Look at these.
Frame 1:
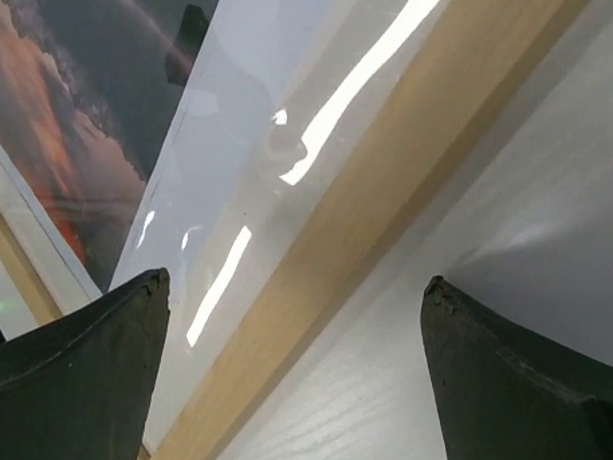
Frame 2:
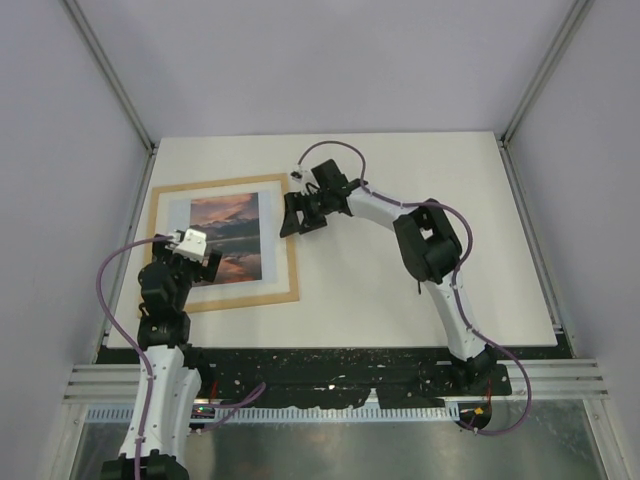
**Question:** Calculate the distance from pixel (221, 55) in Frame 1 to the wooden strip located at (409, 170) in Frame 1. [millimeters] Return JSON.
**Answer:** {"estimate_mm": 77}

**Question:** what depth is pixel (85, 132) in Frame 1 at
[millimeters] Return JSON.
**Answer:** {"estimate_mm": 236}

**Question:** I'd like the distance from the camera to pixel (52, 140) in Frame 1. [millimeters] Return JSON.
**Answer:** {"estimate_mm": 258}

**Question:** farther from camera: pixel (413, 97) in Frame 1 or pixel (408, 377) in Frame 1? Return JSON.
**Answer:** {"estimate": "pixel (408, 377) in Frame 1"}

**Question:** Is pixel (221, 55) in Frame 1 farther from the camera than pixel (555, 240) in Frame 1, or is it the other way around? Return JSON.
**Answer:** {"estimate": "pixel (221, 55) in Frame 1"}

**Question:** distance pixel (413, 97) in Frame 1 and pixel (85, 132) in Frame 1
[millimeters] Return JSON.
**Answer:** {"estimate_mm": 166}

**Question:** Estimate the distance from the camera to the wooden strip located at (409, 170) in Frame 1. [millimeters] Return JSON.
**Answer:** {"estimate_mm": 135}

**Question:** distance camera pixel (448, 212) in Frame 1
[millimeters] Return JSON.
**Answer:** {"estimate_mm": 132}

